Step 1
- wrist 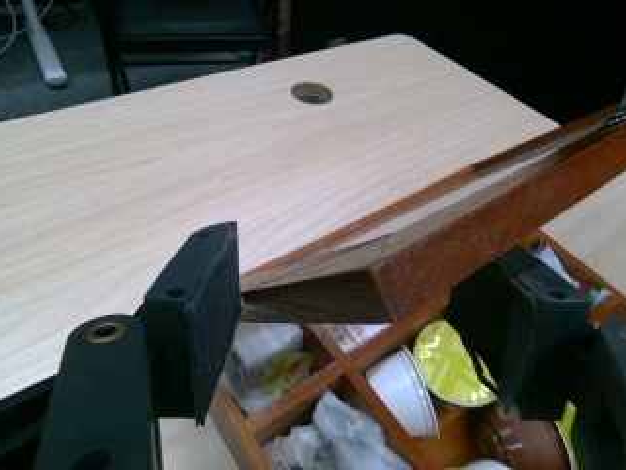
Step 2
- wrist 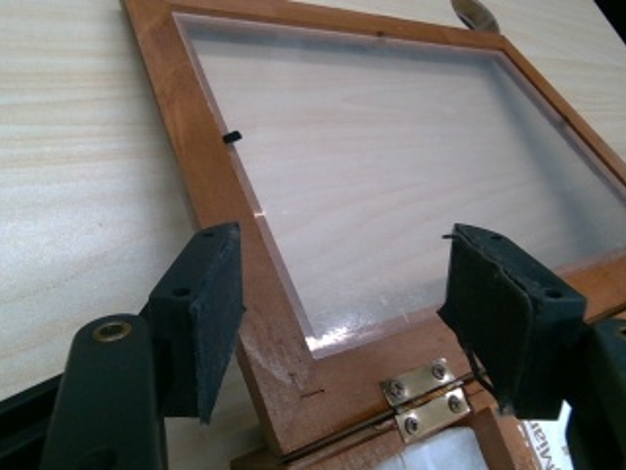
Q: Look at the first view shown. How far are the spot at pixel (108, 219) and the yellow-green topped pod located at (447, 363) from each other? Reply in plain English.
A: Measured in 3D, the distance from the spot at pixel (108, 219) to the yellow-green topped pod located at (447, 363) is 0.269 m.
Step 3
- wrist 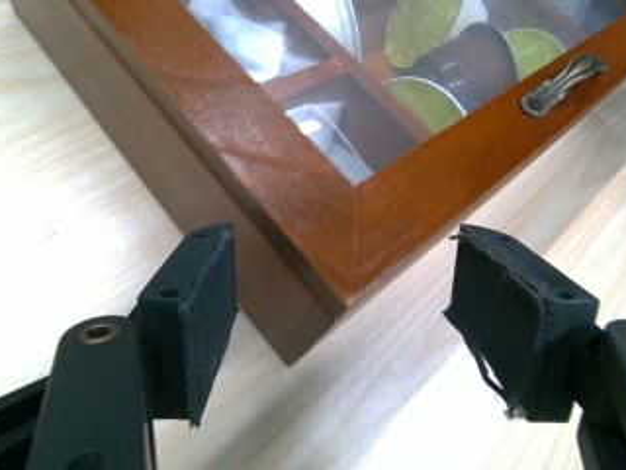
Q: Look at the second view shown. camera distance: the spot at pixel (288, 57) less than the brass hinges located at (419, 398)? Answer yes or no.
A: No
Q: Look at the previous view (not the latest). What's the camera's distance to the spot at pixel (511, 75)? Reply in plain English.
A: By my estimate, the spot at pixel (511, 75) is 0.280 m from the camera.
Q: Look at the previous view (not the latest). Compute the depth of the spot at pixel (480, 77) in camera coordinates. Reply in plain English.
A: Along the camera's viewing axis, the spot at pixel (480, 77) is 0.288 m out.
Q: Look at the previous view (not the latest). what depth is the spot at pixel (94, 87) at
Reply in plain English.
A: The picture puts the spot at pixel (94, 87) at a depth of 0.166 m.
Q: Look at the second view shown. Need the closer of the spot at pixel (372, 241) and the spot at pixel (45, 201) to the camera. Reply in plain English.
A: For the spot at pixel (372, 241) versus the spot at pixel (45, 201), closer to the camera is the spot at pixel (45, 201).
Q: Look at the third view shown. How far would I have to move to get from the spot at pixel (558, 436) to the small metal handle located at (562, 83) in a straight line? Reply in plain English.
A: Taking depth into account, the spot at pixel (558, 436) and the small metal handle located at (562, 83) are 0.126 m apart.
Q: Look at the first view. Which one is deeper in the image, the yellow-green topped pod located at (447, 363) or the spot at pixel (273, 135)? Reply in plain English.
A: Of the two, the spot at pixel (273, 135) and the yellow-green topped pod located at (447, 363), the farther is the spot at pixel (273, 135).
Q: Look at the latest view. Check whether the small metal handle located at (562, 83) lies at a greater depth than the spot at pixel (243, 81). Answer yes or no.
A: Yes
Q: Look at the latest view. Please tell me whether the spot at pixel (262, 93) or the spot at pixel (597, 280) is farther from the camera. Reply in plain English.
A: Comparing the spot at pixel (262, 93) with the spot at pixel (597, 280), the object at greater depth is the spot at pixel (597, 280).
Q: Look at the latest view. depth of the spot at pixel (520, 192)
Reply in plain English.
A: The camera sees the spot at pixel (520, 192) at a depth of 0.213 m.
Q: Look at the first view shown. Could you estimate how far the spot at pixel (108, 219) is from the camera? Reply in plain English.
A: The estimated depth of the spot at pixel (108, 219) from the camera is 0.333 m.
